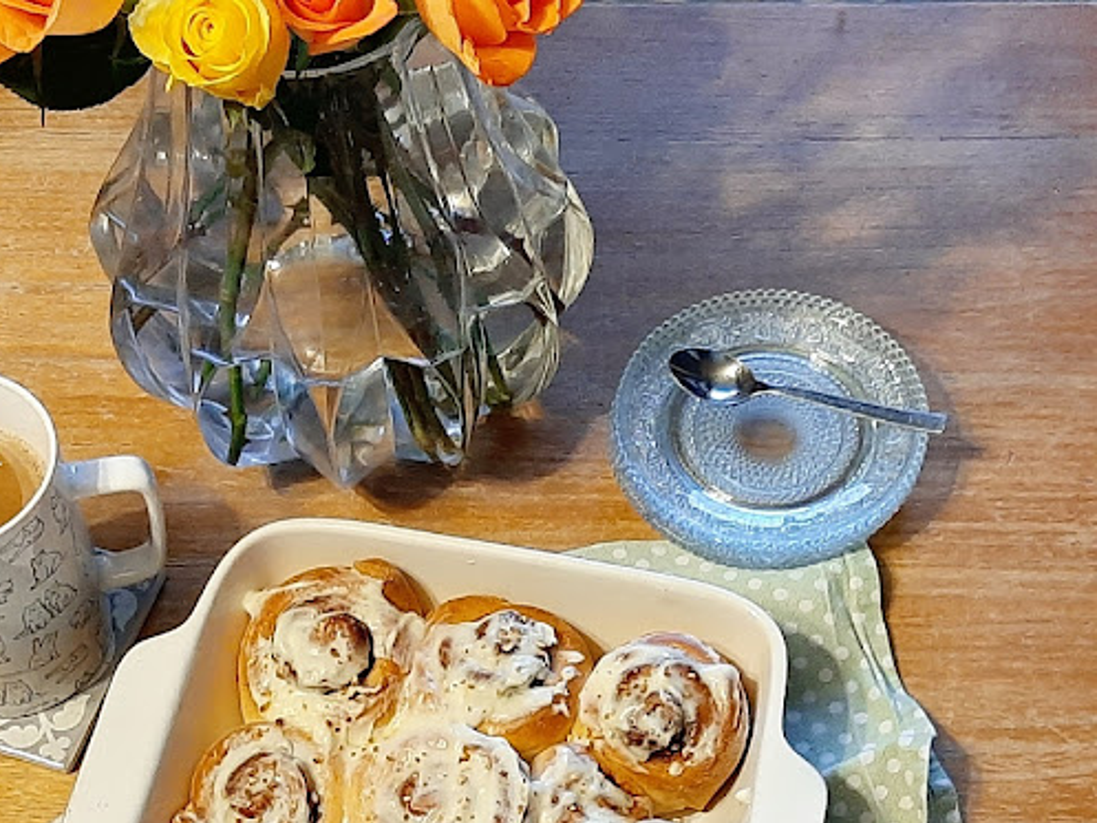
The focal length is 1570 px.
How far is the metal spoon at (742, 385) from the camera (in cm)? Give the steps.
Edges: (669, 360), (939, 435)
Real size across the view ≈ 15.1 cm
Size in the image = √((939 - 669)² + (435 - 360)²) = 280 px
Distance from the camera = focal length · real size / size in the image = 1570 · 15.1 / 280 = 84.7 cm
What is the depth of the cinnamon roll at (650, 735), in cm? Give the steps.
Edges: (663, 633), (664, 813)
Real size across the view ≈ 7.8 cm
Size in the image = √((664 - 663)² + (813 - 633)²) = 180 px
Distance from the camera = focal length · real size / size in the image = 1570 · 7.8 / 180 = 68.0 cm
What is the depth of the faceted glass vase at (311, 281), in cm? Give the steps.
Edges: (89, 240), (593, 240)
Real size across the view ≈ 24.2 cm
Size in the image = 593 - 89 = 504 px
Distance from the camera = focal length · real size / size in the image = 1570 · 24.2 / 504 = 75.4 cm
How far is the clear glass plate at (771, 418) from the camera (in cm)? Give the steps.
Edges: (608, 423), (944, 423)
Real size across the view ≈ 18.1 cm
Size in the image = 944 - 608 = 336 px
Distance from the camera = focal length · real size / size in the image = 1570 · 18.1 / 336 = 84.6 cm
